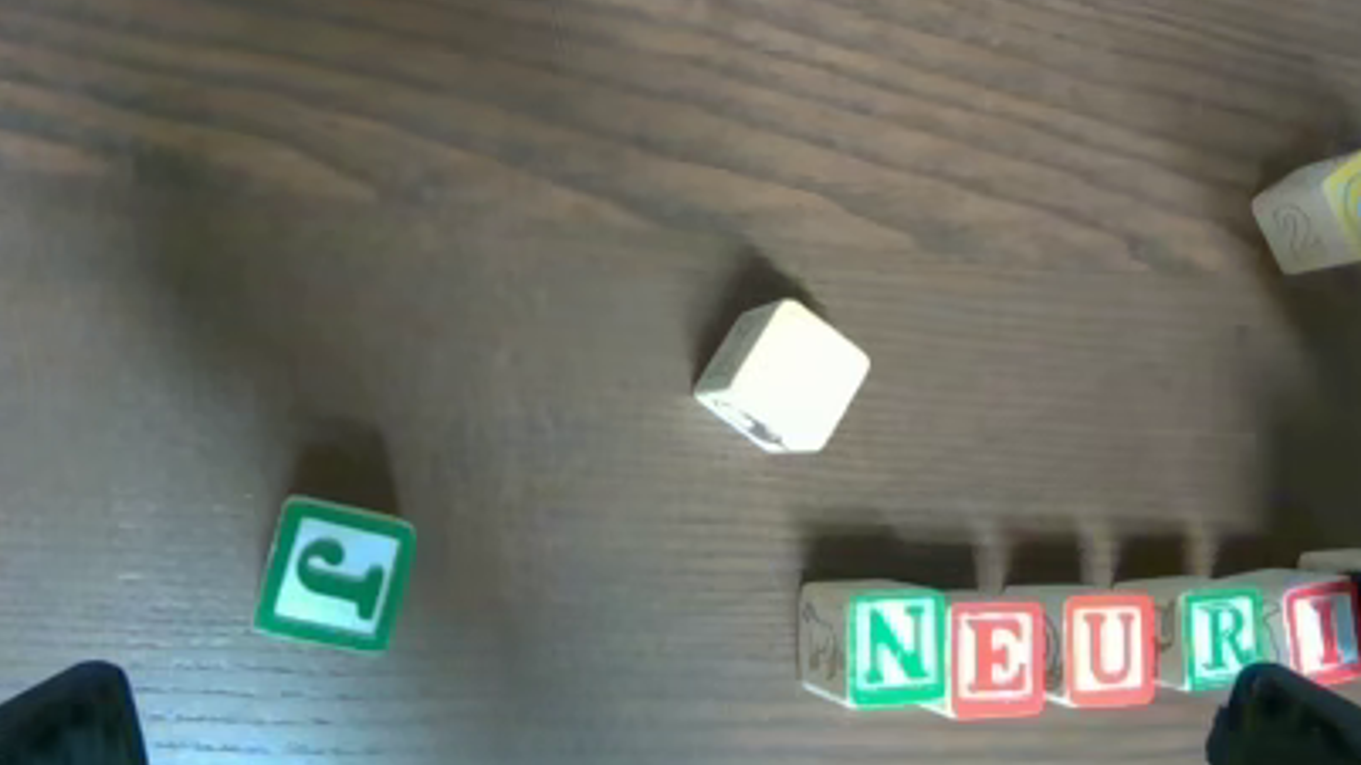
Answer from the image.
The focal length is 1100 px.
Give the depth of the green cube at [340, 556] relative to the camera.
roughly 24.8 centimetres
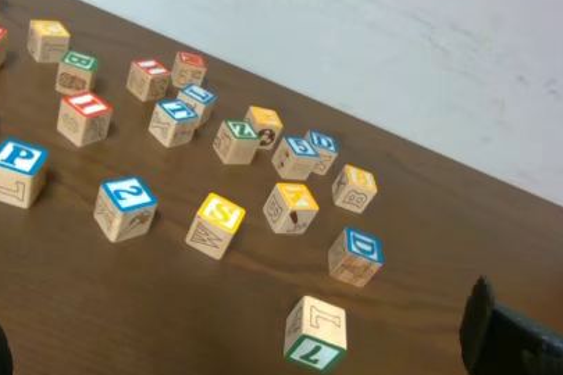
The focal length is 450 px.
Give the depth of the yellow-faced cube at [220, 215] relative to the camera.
roughly 31.9 centimetres
